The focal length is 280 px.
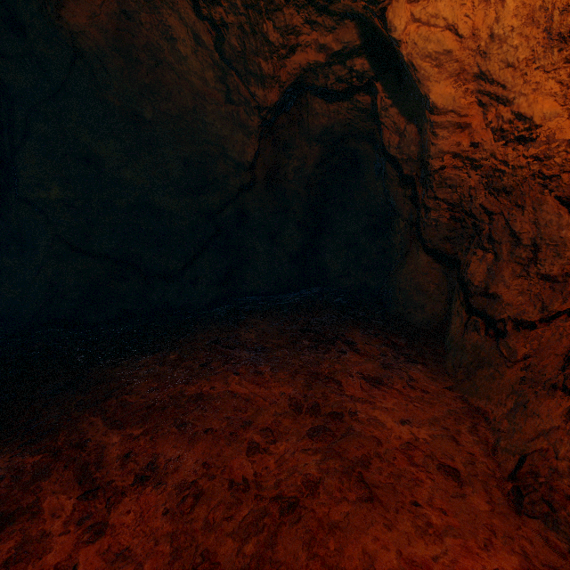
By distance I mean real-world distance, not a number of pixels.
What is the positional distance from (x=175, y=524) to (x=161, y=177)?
503cm

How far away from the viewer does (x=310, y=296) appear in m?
5.18

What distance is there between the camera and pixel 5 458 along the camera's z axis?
1.80 meters

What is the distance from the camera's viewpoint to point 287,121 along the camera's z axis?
4863 mm

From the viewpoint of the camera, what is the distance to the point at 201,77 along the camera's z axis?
430 centimetres

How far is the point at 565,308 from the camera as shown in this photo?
2.17 m

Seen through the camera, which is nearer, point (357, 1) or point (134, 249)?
point (357, 1)

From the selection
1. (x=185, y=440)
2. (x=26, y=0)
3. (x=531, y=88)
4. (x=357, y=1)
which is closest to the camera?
(x=185, y=440)

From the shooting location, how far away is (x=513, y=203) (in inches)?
113

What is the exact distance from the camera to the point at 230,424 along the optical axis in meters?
2.08

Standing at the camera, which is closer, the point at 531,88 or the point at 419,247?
the point at 531,88

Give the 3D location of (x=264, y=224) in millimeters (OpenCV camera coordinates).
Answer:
(-400, -1148, 5441)

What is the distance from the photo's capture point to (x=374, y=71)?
3859mm

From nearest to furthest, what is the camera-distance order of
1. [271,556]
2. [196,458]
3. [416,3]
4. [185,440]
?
[271,556] < [196,458] < [185,440] < [416,3]

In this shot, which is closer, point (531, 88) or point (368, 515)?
point (368, 515)

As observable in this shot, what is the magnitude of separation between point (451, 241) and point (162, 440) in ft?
12.7

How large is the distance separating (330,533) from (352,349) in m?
2.11

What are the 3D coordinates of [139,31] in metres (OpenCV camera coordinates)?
(-2.01, -3.50, 3.94)

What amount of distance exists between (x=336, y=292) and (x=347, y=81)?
10.9 feet

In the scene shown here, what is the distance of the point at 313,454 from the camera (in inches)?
73.3

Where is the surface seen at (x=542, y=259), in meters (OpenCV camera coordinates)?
(2.27, -0.22, 2.51)

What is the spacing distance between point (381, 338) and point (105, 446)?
9.82 feet

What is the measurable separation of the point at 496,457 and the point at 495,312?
1407mm
